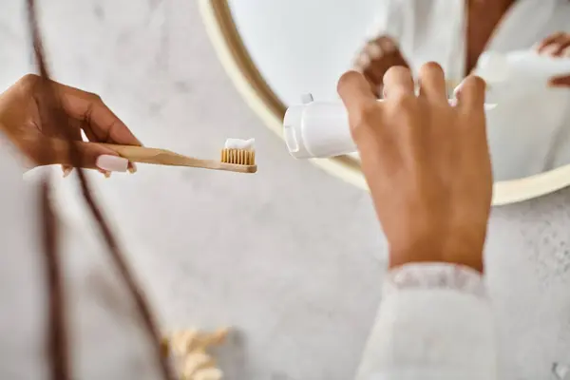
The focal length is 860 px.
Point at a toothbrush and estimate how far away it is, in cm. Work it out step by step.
Pixel: (155, 156)
Edges: (52, 146), (254, 160)
Span in the image = sqrt((254 - 52)^2 + (160 - 146)^2) = 202 px
Real span ≈ 15.4 cm
Depth = focal length * real span / span in the image = 860 * 15.4 / 202 = 65.6 cm
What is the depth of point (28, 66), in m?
0.894
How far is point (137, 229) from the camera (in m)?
0.862
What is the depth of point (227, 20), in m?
0.766
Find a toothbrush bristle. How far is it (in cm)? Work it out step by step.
Pixel: (238, 157)
Edges: (221, 155), (255, 158)
Span in the image = sqrt((255 - 221)^2 + (158 - 155)^2) = 34 px
Real span ≈ 2.6 cm
Depth = focal length * real span / span in the image = 860 * 2.6 / 34 = 65.8 cm
